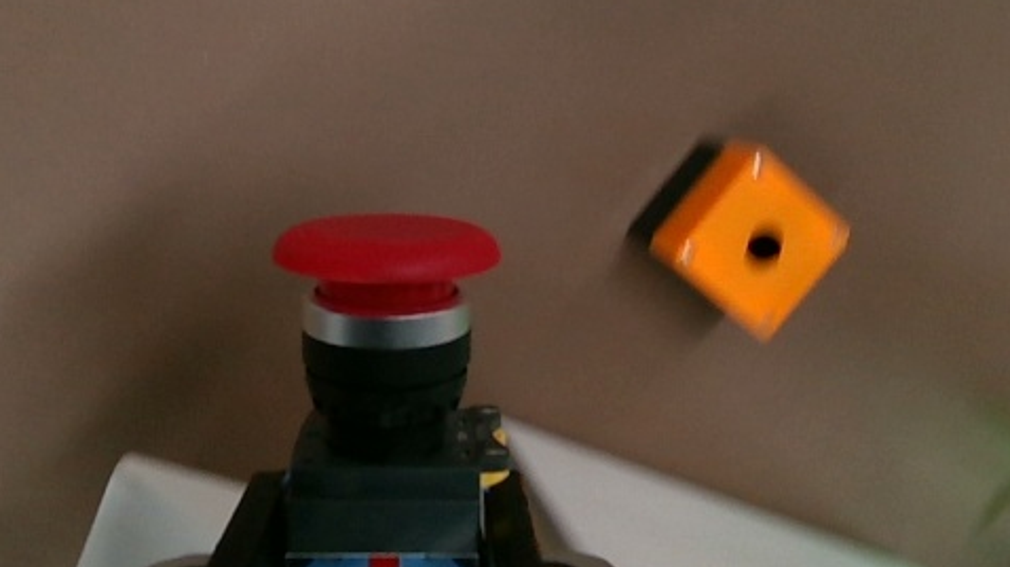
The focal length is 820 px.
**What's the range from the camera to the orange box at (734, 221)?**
I'd estimate 43.0 cm.

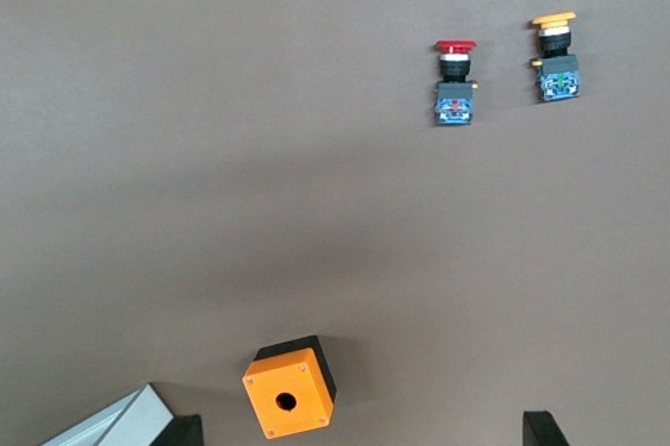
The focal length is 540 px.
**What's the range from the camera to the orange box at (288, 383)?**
I'd estimate 55.9 cm.

